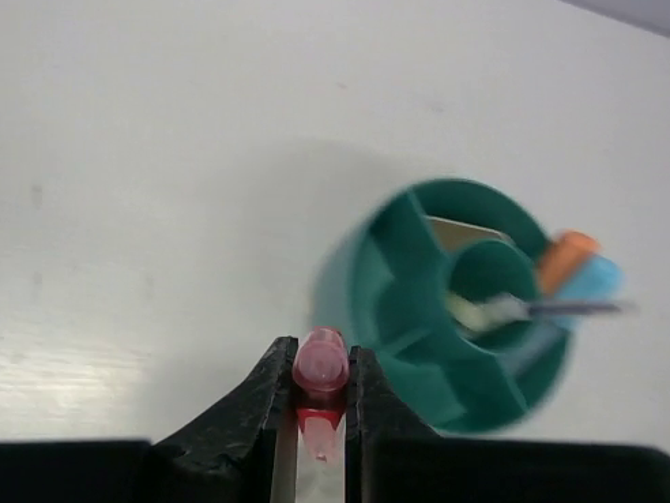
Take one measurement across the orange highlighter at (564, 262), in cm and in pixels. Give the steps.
Real size ≈ 2.0 cm
Opposite edges: (549, 247), (574, 272)
Size in the image = sqrt((574 - 549)^2 + (272 - 247)^2) = 35 px
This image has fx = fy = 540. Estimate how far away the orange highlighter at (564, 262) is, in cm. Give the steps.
Distance = focal length * real size / size in the image = 540 * 2.0 / 35 = 30.9 cm
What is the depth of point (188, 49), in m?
0.372
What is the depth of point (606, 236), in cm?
47.1
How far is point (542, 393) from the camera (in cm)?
31.4
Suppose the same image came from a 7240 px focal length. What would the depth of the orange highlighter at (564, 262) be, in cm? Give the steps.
Distance = focal length * real size / size in the image = 7240 * 2.0 / 35 = 413.7 cm
